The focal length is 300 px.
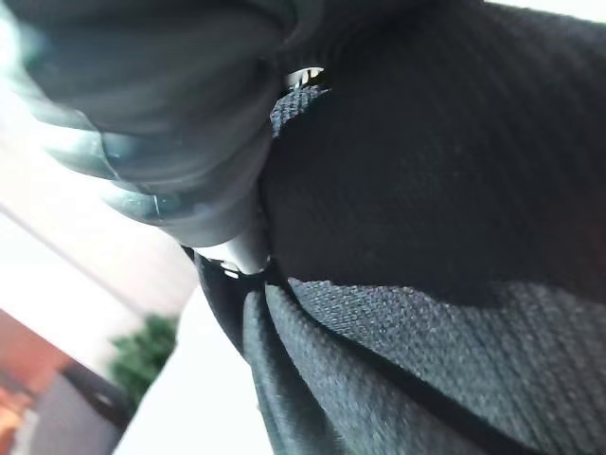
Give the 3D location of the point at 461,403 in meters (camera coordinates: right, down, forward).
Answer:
(0.035, 0.033, 0.061)

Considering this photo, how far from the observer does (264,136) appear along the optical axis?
6.9 centimetres

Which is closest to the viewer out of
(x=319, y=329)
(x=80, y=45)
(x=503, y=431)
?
(x=80, y=45)

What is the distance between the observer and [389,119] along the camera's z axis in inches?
2.43

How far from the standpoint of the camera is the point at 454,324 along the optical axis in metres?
0.07

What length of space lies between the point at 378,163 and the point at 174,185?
4.4 cm

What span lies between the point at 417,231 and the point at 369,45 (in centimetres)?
4.0

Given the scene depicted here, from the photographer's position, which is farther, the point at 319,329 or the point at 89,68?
the point at 319,329

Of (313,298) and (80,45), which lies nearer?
(80,45)

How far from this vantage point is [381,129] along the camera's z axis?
65 millimetres

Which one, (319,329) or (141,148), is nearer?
(141,148)

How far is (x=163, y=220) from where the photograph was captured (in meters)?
0.07

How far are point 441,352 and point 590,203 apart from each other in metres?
0.04

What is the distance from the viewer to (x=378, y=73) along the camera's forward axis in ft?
0.21

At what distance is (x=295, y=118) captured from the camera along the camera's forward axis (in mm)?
81

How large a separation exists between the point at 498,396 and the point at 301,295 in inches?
2.00

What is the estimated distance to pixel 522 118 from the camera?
0.04m

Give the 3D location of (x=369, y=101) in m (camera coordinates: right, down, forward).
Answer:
(0.018, -0.031, 0.066)

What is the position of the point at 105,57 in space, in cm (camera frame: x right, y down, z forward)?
(-2.2, -2.2, 3.6)

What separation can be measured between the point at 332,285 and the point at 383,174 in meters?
0.03

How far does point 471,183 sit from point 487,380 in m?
0.04

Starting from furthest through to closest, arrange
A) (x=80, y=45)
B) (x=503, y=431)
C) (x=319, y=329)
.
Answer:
(x=319, y=329), (x=503, y=431), (x=80, y=45)

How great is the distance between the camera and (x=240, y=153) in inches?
2.52
